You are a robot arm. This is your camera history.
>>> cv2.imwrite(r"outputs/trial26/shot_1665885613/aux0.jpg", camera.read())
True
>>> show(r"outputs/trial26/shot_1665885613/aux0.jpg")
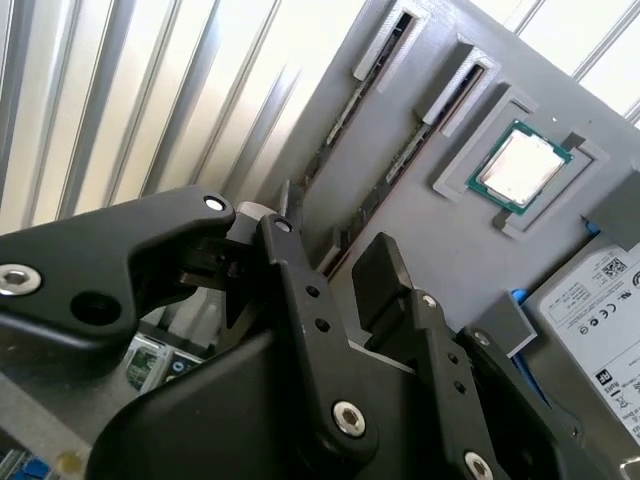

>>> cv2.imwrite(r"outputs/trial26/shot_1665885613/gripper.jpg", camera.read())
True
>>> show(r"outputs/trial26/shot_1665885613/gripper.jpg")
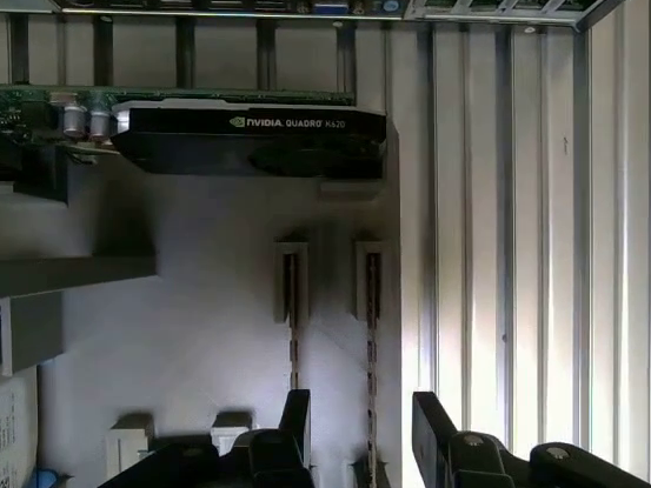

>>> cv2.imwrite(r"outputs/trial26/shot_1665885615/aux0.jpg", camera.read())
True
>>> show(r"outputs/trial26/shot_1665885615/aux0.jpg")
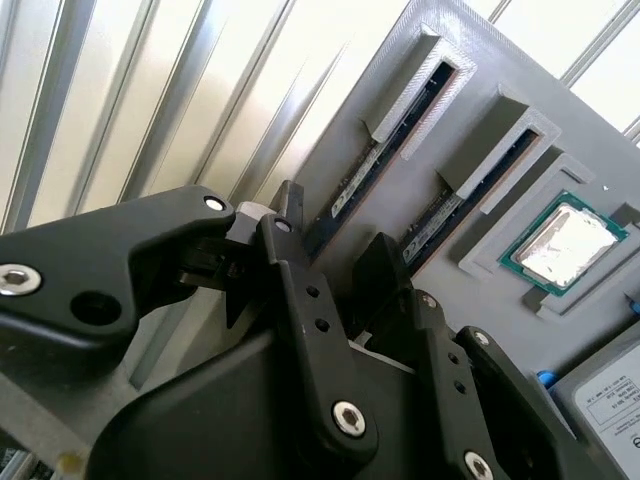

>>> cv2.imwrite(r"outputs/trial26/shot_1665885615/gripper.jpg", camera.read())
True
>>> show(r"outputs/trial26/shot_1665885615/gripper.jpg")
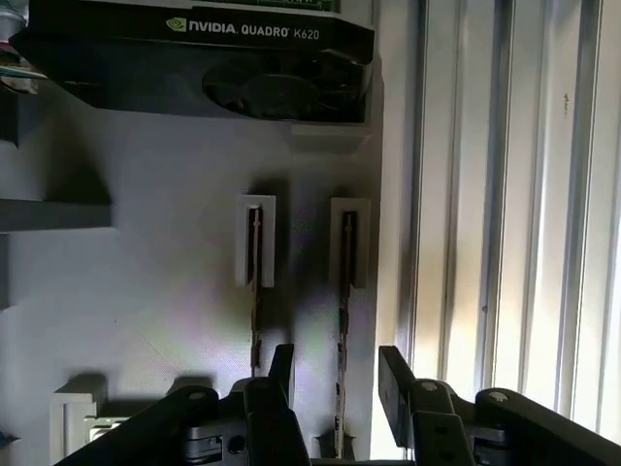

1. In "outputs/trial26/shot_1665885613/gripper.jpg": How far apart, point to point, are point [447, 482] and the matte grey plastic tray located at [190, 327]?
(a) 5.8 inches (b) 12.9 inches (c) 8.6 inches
(a)
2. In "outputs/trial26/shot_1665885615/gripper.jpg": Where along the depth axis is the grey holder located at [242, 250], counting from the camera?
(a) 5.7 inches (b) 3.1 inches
(a)
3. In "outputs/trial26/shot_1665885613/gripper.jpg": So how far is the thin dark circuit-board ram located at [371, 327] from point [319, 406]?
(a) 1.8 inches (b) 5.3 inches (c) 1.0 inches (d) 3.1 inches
(a)
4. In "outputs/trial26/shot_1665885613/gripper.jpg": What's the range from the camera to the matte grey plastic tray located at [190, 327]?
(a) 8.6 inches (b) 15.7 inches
(a)
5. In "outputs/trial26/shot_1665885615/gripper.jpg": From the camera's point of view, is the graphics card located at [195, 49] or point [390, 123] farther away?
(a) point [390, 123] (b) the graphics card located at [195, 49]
(a)
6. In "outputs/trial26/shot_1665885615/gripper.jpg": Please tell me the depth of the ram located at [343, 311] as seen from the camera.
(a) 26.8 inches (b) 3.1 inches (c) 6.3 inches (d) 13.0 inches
(c)
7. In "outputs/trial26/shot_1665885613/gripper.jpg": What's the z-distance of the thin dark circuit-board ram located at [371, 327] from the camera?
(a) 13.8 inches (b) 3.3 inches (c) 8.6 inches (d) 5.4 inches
(c)
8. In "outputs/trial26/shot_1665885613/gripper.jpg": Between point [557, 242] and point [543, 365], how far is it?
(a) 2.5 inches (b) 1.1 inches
(a)
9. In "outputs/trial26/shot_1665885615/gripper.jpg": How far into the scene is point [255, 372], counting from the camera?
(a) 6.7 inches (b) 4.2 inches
(a)
